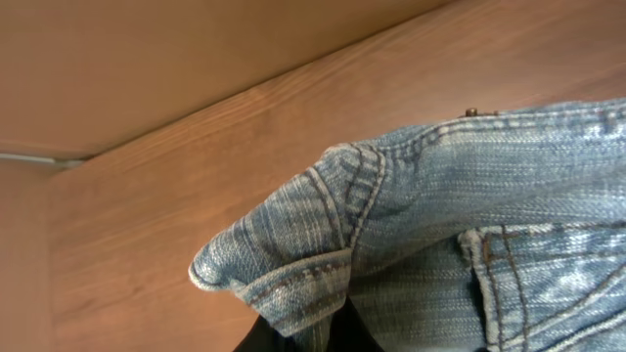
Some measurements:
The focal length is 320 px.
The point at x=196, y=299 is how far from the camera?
47.6 cm
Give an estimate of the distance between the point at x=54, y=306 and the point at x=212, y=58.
54.6 cm
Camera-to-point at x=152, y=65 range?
38.4 cm
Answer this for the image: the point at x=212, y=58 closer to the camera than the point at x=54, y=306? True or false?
true
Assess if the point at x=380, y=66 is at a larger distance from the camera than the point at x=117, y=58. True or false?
true
